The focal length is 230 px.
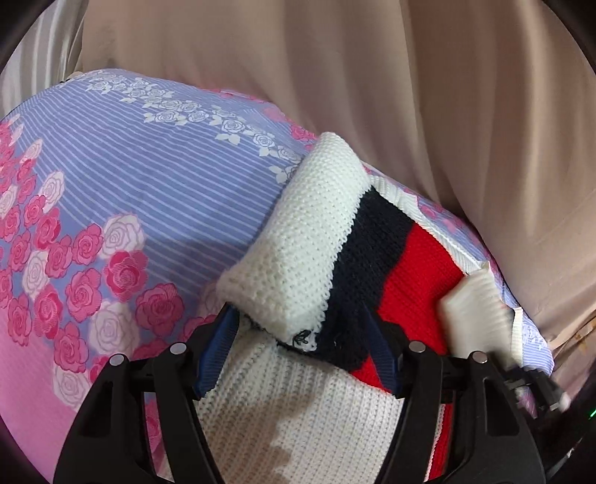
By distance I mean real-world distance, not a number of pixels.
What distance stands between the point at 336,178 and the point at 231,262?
9.9cm

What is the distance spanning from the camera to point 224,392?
9.8 centimetres

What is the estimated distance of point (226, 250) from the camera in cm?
14.5

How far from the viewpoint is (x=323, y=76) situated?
0.23 metres

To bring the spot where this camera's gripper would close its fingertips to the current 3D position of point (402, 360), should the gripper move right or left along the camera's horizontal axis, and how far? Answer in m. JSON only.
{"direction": "right", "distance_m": 0.040}

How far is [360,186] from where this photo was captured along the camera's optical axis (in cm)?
18.5

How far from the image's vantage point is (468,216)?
0.30m

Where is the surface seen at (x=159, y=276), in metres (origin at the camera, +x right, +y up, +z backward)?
(-0.084, -0.021, -0.120)

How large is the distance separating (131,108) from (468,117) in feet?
1.22

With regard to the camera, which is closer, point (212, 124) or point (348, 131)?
point (212, 124)

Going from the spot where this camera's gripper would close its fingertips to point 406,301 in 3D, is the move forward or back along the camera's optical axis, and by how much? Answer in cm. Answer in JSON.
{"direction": "forward", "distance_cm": 2.6}

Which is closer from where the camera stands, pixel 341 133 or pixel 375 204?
pixel 375 204

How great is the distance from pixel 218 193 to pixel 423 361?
6.28 inches

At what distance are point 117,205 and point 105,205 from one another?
0.034ft

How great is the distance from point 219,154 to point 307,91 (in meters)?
0.17

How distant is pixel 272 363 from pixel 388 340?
2.67 inches

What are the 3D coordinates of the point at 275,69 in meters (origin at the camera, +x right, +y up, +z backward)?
(-0.030, 0.232, -0.243)

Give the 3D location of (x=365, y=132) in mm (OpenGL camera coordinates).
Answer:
(93, 149, -278)

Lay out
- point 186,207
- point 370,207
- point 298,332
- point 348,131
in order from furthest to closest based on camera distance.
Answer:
point 348,131
point 370,207
point 186,207
point 298,332

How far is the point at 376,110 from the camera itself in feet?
0.80

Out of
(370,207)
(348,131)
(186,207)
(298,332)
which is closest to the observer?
(298,332)

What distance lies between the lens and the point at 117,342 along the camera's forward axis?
0.09m

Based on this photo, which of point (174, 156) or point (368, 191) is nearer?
point (174, 156)

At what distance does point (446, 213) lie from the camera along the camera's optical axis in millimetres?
316

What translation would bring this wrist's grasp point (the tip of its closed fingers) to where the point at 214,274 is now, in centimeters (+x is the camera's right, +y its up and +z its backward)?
(-5.2, 1.4, -0.5)

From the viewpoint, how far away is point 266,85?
10.56 inches

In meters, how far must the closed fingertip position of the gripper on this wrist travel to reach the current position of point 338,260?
0.04
